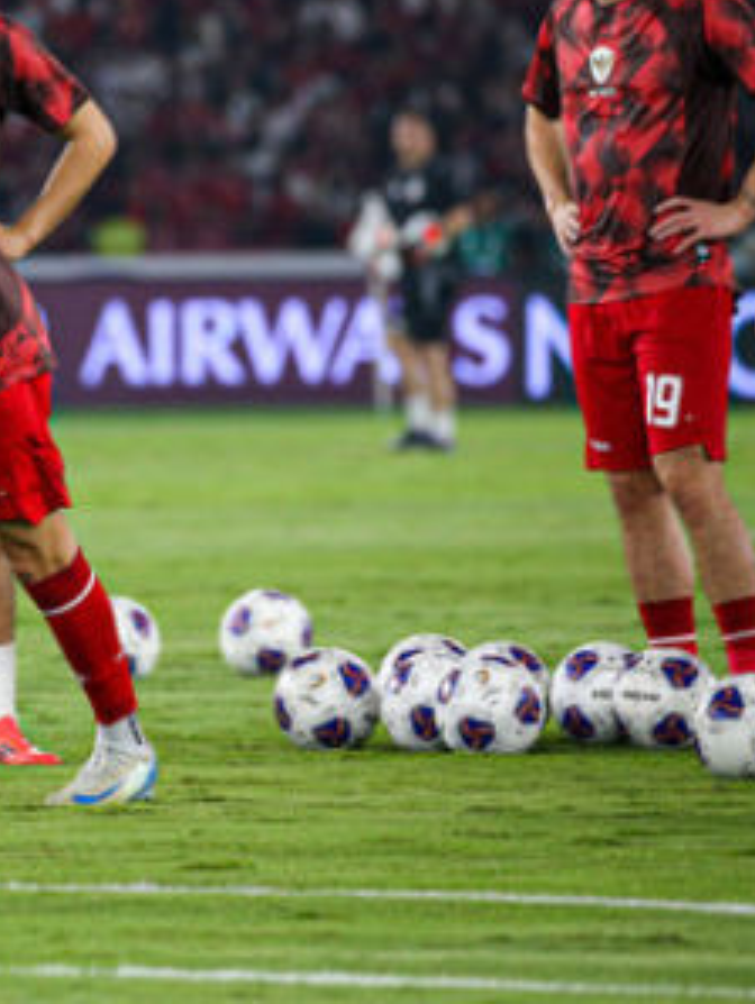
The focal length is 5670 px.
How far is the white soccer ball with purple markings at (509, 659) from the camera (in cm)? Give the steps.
Edges: (469, 648), (549, 685)
Physical size ~ 28.0 cm
Size in the image = sqrt((549 - 469)**2 + (685 - 648)**2) = 88 px
Depth = focal length * physical size / size in the image = 5670 * 28.0 / 88 = 1804.1 cm
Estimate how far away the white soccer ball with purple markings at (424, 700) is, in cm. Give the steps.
Edges: (420, 652), (420, 751)
Physical size ~ 31.2 cm
Size in the image = 751 - 652 = 99 px
Depth = focal length * physical size / size in the image = 5670 * 31.2 / 99 = 1786.9 cm
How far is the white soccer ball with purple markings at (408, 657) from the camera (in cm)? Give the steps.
Edges: (375, 685), (458, 640)
Physical size ~ 30.3 cm
Size in the image = sqrt((458 - 375)**2 + (685 - 640)**2) = 94 px
Depth = focal length * physical size / size in the image = 5670 * 30.3 / 94 = 1827.7 cm
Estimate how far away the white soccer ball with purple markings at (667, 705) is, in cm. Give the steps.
Edges: (661, 648), (661, 749)
Physical size ~ 31.5 cm
Size in the image = 749 - 648 = 101 px
Depth = focal length * physical size / size in the image = 5670 * 31.5 / 101 = 1768.4 cm
